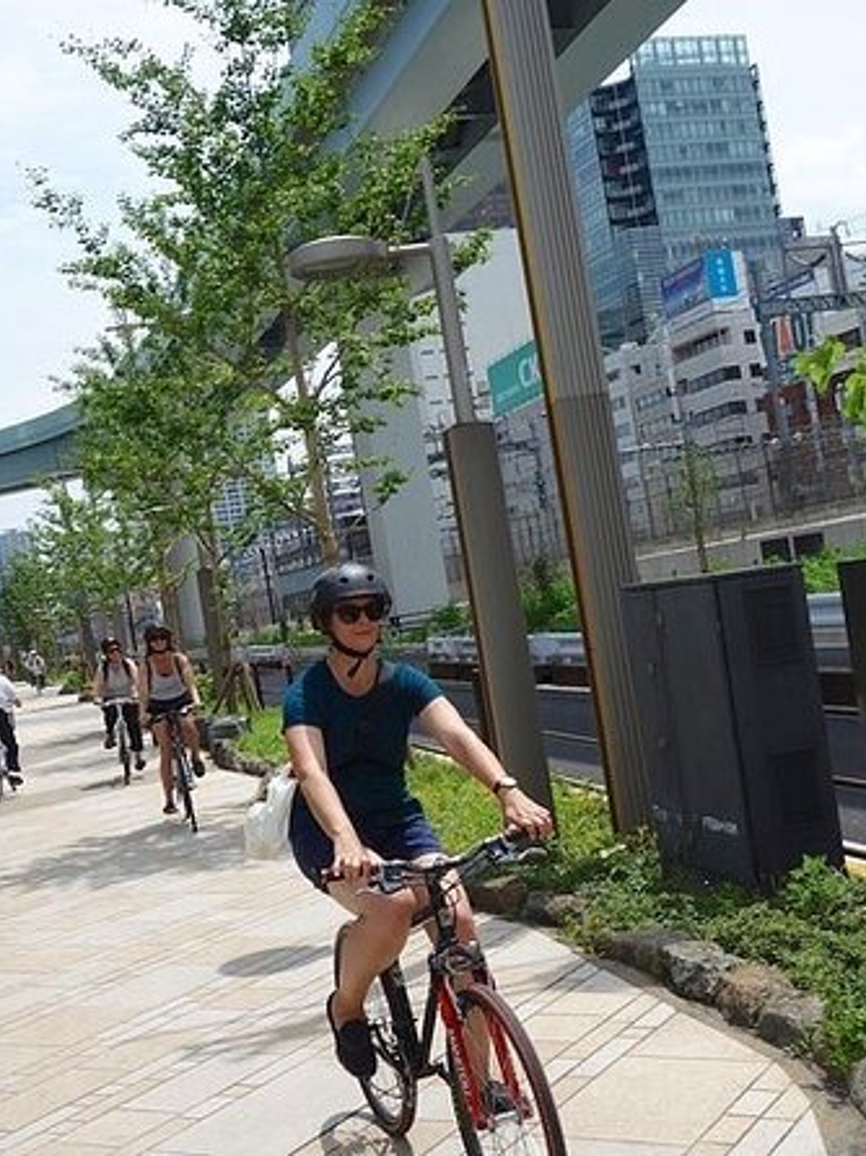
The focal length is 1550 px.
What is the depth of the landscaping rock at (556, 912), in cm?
729.5
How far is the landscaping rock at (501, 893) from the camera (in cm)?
773.6
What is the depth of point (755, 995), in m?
5.355
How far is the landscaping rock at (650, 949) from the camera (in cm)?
621.5
